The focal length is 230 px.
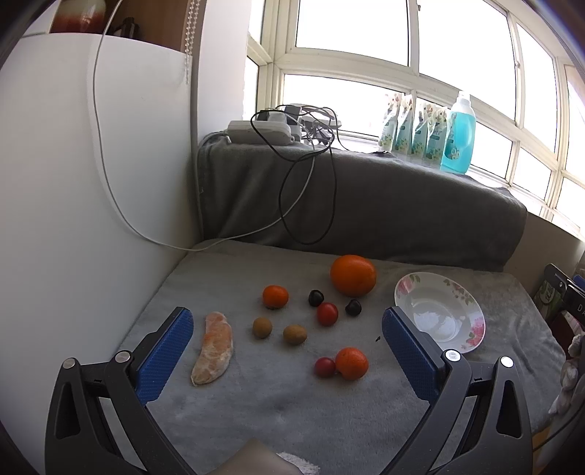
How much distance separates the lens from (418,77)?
2.461ft

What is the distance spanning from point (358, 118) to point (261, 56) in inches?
22.26

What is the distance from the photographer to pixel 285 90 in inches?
37.38

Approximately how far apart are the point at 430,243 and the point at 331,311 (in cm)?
29.7

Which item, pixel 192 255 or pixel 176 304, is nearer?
pixel 176 304

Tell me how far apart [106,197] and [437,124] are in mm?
940

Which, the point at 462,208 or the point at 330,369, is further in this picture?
the point at 462,208

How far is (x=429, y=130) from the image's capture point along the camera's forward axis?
62.5 cm

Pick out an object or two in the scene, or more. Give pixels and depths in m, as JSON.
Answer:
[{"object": "big orange", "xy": [353, 274], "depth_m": 0.322}, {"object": "floral plate", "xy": [441, 311], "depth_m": 0.306}, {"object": "grey blanket", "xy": [293, 420], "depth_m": 0.176}, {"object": "peeled segment", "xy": [214, 347], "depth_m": 0.228}]

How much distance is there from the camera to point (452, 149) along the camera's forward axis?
0.596 m

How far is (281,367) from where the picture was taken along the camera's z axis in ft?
0.769

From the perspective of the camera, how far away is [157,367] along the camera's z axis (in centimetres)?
6.6

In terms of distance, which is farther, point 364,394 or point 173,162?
point 173,162

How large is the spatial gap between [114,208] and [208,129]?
0.902 feet

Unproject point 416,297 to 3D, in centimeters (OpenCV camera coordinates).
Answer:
(21.6, 9.1, 32.6)

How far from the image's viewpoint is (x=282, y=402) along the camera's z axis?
0.193 meters

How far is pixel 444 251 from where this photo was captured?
42.5cm

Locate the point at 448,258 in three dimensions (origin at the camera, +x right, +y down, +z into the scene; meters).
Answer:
(0.376, 0.036, 0.428)
